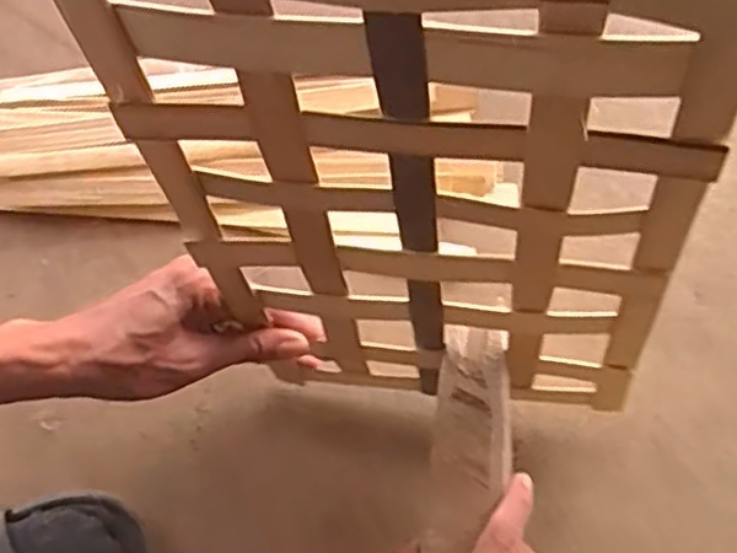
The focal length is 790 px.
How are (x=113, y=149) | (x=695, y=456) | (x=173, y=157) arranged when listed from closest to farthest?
(x=173, y=157)
(x=695, y=456)
(x=113, y=149)

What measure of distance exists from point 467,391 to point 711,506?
0.19 metres

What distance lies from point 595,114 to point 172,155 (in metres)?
0.17

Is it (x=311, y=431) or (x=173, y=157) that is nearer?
(x=173, y=157)

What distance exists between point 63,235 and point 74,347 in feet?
0.60

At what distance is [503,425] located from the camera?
44.7 centimetres

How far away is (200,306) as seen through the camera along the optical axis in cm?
44.5

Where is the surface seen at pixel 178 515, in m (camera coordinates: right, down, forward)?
(-0.125, 0.157, 0.542)

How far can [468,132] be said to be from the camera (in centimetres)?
28.3

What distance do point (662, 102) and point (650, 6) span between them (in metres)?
0.04

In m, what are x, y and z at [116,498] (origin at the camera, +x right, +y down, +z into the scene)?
(-0.161, 0.141, 0.527)

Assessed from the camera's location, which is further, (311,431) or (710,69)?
(311,431)

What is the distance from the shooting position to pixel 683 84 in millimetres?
245

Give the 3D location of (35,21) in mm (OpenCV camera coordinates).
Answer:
(-265, -203, 636)

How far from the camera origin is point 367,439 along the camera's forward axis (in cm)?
53.8

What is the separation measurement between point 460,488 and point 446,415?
40mm

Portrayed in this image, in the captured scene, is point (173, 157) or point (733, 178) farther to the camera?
point (733, 178)

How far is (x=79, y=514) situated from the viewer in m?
0.52

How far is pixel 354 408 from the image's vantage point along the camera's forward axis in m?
0.54

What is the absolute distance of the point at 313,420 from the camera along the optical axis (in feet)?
1.78

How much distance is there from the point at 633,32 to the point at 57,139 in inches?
18.40

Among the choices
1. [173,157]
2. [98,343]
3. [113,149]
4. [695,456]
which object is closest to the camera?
[173,157]

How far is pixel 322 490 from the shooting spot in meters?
0.54
